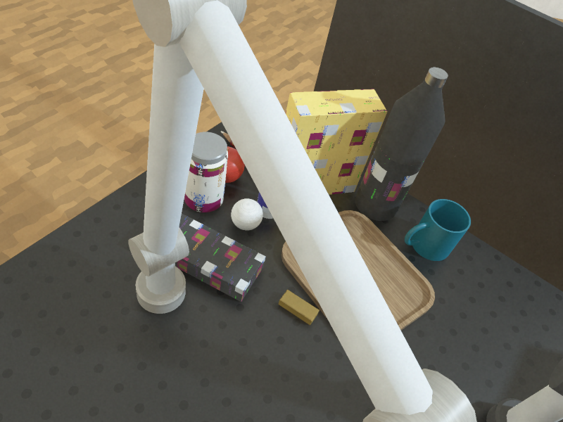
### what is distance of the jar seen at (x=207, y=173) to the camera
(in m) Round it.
0.82

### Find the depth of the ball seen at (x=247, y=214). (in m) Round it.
0.85

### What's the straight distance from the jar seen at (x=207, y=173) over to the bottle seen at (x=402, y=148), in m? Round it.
0.33

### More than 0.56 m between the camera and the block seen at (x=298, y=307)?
yep

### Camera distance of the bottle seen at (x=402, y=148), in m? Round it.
0.82

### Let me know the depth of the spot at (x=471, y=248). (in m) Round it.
0.95

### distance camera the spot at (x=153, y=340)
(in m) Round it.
0.74

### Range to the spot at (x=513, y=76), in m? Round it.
1.04

